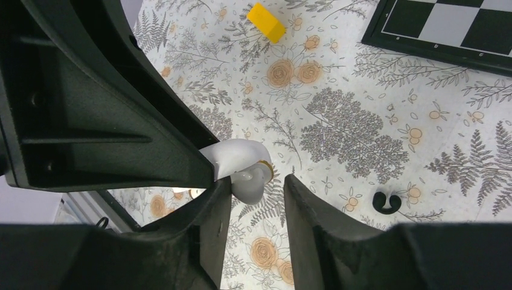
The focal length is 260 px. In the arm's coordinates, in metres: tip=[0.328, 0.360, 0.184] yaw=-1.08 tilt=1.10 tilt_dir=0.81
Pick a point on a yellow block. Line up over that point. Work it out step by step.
Yellow block: at (264, 20)
Where the gripper would land: (257, 180)
Error right in the image ≈ -0.080 m (measured parallel to the ground, though from here the point appears right of the landing spot)
Error up in the image ≈ 0.209 m
Image right, in the arm's axes = (cos(yaw), sin(yaw)) = (cos(-1.08), sin(-1.08)) = (0.471, -0.882)
Image up, in the arm's axes = (-sin(yaw), cos(yaw)) = (0.882, 0.471)
Move = error right * image right + error up * image up = -0.080 * (0.471, -0.882) + 0.209 * (0.882, 0.471) = (0.147, 0.169) m
New position = tip + move = (0.328, 0.360) + (0.147, 0.169) = (0.475, 0.529) m
Length of the move = sqrt(0.147^2 + 0.169^2) = 0.224 m
Already lined up (within 0.02 m)? 0.224 >= 0.02, so no
